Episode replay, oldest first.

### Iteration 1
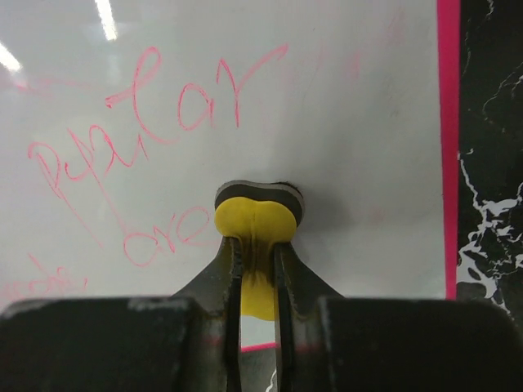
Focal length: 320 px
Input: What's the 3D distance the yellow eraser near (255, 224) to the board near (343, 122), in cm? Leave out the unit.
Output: 5

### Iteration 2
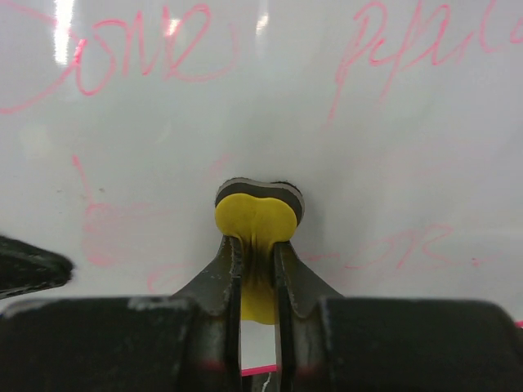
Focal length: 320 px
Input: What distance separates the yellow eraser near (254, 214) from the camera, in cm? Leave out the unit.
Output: 12
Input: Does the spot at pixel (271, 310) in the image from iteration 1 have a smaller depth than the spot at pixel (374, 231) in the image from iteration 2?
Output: Yes
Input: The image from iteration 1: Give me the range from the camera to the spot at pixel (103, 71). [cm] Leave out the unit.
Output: 11

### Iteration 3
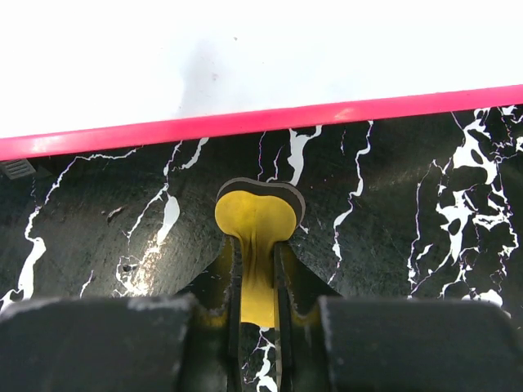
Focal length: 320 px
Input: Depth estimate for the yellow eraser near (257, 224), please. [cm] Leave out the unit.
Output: 13
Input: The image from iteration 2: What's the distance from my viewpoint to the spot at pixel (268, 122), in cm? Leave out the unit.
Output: 12
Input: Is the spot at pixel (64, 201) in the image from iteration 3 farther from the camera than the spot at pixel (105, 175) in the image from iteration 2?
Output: Yes
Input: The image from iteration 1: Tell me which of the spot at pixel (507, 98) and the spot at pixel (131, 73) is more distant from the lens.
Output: spot at pixel (507, 98)
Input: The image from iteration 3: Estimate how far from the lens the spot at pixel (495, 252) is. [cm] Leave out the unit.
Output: 18
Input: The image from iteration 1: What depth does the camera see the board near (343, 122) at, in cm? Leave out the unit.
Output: 13
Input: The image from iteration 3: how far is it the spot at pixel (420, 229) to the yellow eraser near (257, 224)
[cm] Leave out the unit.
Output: 10
